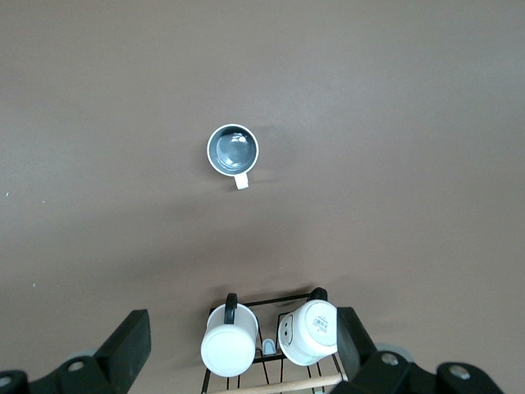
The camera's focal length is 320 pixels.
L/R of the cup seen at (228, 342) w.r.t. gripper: left
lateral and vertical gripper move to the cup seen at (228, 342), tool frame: 4 centimetres left / 20 centimetres down
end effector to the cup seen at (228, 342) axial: 31 centimetres
